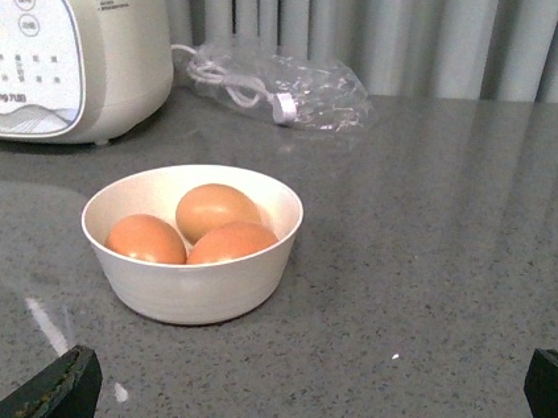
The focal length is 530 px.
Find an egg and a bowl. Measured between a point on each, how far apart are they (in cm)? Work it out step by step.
Egg: pixel (144, 238), depth ≈ 26.7 cm
Bowl: pixel (176, 294), depth ≈ 25.0 cm
Difference in the image plane ≈ 3.3 cm
Depth difference = 26.7 - 25.0 = 1.7 cm
Distance = sqrt(difference in the image plane^2 + depth difference^2) = sqrt(3.3^2 + 1.7^2) = 3.7 cm
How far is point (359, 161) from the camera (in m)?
0.48
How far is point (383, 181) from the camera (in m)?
0.44
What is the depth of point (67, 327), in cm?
27.0
